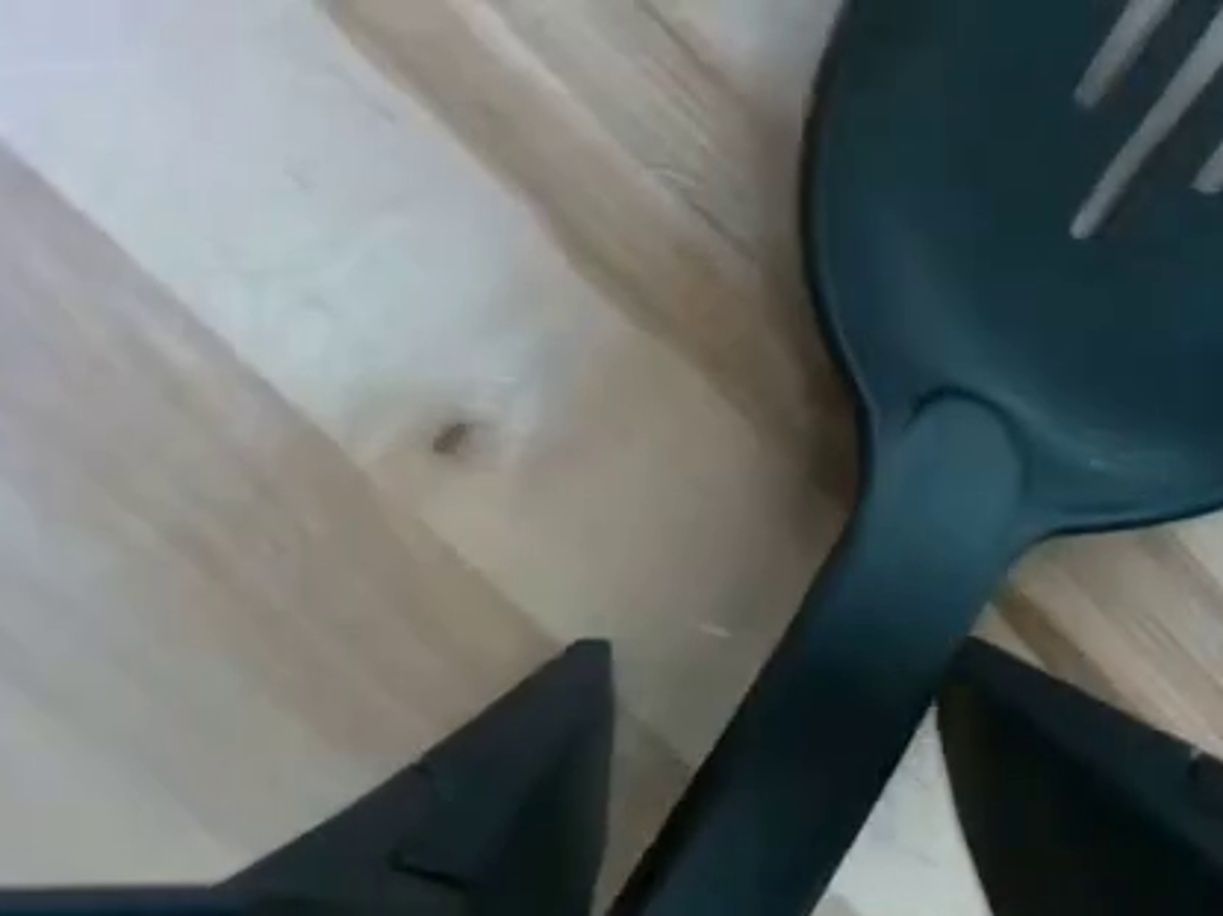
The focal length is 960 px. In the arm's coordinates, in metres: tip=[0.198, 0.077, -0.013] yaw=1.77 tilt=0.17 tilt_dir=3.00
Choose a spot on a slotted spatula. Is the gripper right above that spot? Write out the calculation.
Slotted spatula: at (797, 737)
Going straight down, the gripper lands at: (796, 686)
Error right in the picture ≈ -0.002 m
Error up in the picture ≈ -0.001 m
Picture right, in the arm's axes = (cos(yaw), sin(yaw)) = (cos(1.77), sin(1.77)) = (-0.198, 0.980)
Picture up, in the arm's axes = (-sin(yaw), cos(yaw)) = (-0.980, -0.198)
Move = error right · picture right + error up · picture up = -0.002 · (-0.198, 0.980) + (-0.001) · (-0.980, -0.198) = (0.001, -0.002) m
New position = tip + move = (0.198, 0.077) + (0.001, -0.002) = (0.199, 0.075) m
Length of the move = √(0.001² + (-0.002)²) = 0.002 m
Lined up (within 0.02 m)? 0.002 < 0.02, so yes
